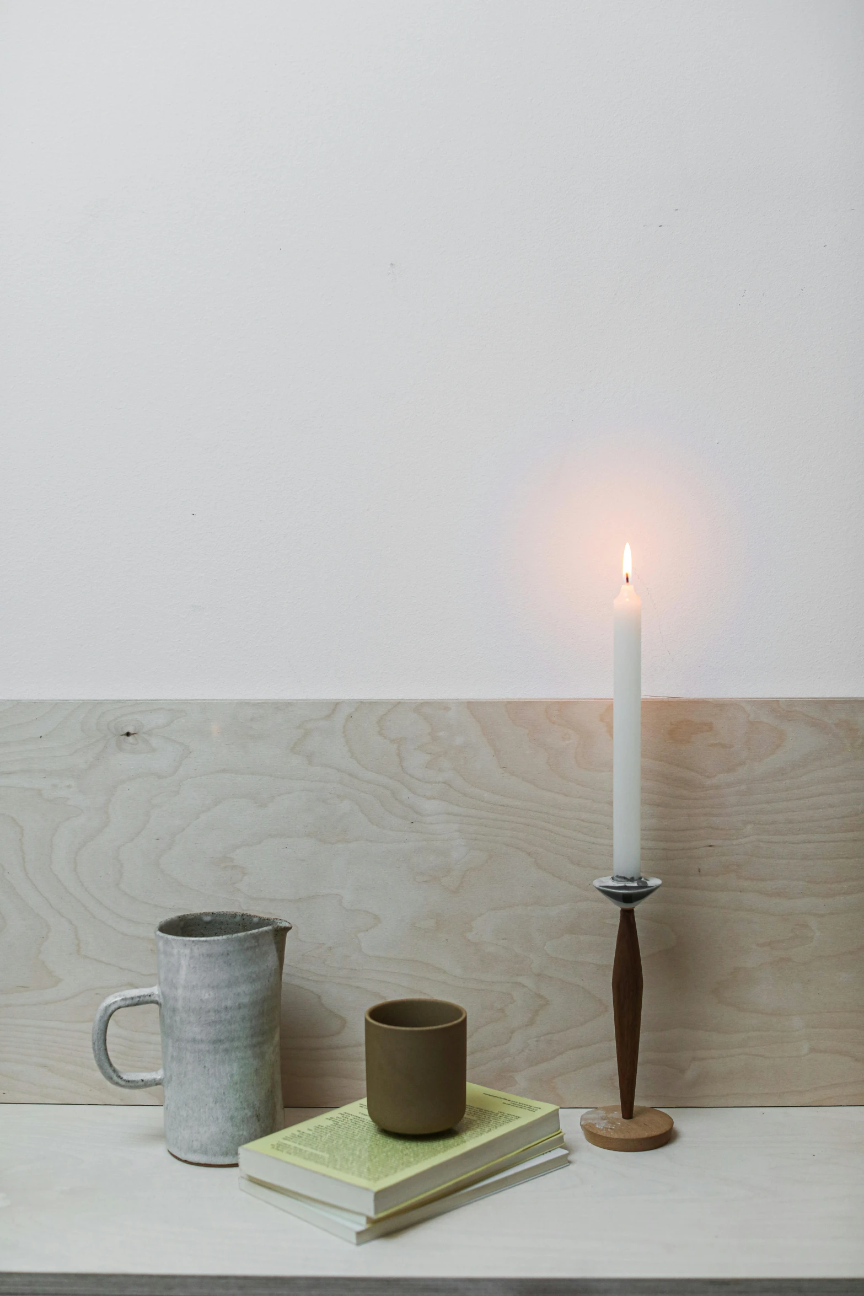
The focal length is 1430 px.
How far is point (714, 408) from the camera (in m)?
1.226
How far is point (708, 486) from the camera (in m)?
1.227
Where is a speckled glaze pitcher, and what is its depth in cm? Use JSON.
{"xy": [210, 1033], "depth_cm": 107.2}
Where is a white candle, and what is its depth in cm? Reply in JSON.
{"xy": [627, 728], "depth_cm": 111.3}
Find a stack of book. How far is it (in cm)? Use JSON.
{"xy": [401, 1165], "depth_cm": 99.0}
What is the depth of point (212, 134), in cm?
124.1
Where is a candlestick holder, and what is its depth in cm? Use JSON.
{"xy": [627, 1027], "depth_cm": 111.6}
